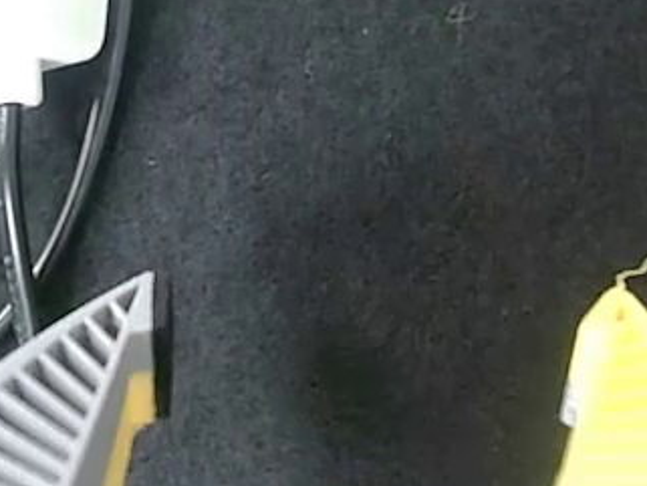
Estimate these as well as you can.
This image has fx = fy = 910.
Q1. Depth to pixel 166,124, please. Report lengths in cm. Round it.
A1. 15 centimeters

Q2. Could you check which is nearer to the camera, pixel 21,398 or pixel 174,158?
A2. pixel 21,398

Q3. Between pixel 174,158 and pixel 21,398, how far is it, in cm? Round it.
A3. 6 centimeters

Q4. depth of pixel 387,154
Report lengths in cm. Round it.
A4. 14 centimeters

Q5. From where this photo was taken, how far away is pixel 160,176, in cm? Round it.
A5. 15 centimeters

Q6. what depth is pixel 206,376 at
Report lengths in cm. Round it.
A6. 15 centimeters

